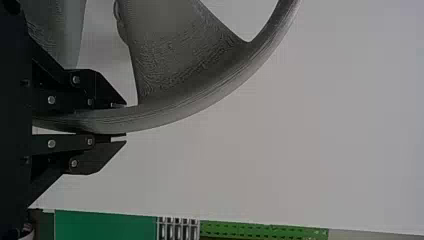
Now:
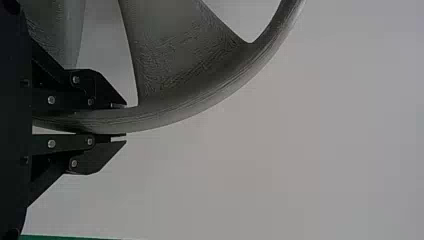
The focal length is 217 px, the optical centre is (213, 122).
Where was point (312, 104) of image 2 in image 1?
[286, 113]
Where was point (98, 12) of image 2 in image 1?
[123, 52]
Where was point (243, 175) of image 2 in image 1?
[234, 168]
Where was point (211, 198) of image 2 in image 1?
[211, 185]
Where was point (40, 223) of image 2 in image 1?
[91, 203]
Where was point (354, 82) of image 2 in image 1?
[321, 94]
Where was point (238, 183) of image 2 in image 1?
[231, 174]
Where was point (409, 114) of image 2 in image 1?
[367, 117]
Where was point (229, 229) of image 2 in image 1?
[225, 208]
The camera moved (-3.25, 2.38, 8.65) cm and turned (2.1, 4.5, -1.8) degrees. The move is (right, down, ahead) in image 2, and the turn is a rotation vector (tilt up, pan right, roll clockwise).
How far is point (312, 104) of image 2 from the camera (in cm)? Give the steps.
Match in image 1: (286, 113)
Lens distortion: small
Without the rotation = (286, 113) rotated by (-2.1, -4.5, 1.8) degrees = (268, 123)
Disparity in x = 268 - 312 = -44 px
Pixels from centre = 268 - 213 = 55 px
Depth = (focal length * move right - pixels from centre * move ahead) / disparity = (217 * (-3.25) - 55 * 8.65) / (-44) = (-705.25 - 475.75) / (-44) = -1181 / (-44) = 26.8 cm
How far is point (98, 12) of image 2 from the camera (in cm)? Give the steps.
Match in image 1: (123, 52)
Lens distortion: small
Without the rotation = (123, 52) rotated by (-2.1, -4.5, 1.8) degrees = (106, 55)
Disparity in y = 55 - 12 = 43 px
Pixels from centre = 55 - 122 = -67 px
Depth = (focal length * move down - pixels from centre * move ahead) / disparity = (217 * 2.38 - (-67) * 8.65) / 43 = (516.46 - (-579.55)) / 43 = 1096.01 / 43 = 25.5 cm
